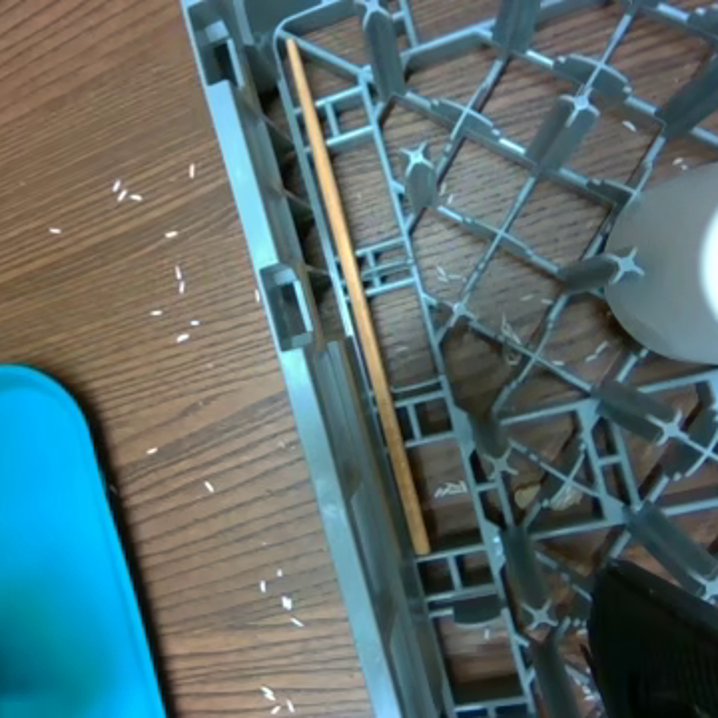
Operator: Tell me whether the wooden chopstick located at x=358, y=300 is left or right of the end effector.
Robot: right
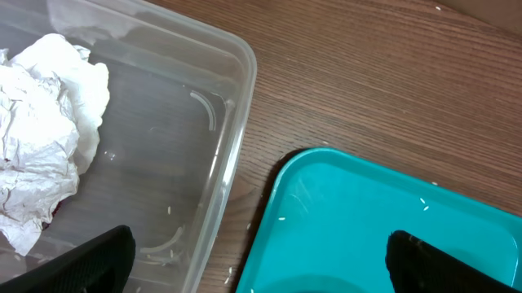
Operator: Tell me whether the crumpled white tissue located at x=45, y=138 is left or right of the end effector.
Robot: left
